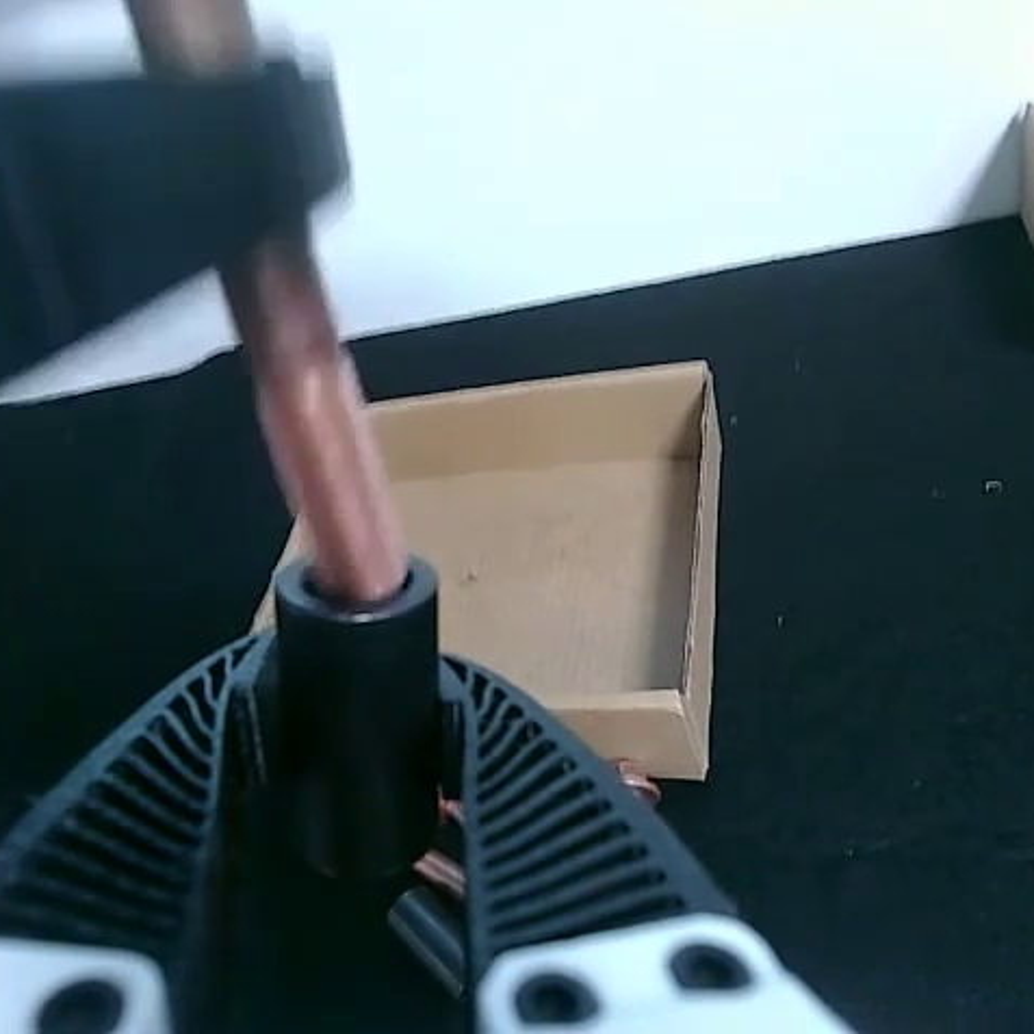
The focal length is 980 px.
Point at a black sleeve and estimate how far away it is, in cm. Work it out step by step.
Location: (345, 720)
Edge pixels: (281, 722), (443, 717)
Span in pixels = √((443 − 281)² + (722 − 717)²) = 162 px
True span ≈ 2.0 cm
Depth = focal length × true span / span in pixels = 980 × 2.0 / 162 = 12.1 cm
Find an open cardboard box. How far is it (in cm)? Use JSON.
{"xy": [564, 514], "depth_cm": 39.2}
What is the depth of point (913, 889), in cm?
25.6
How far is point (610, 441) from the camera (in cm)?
40.3
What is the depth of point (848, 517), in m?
0.347
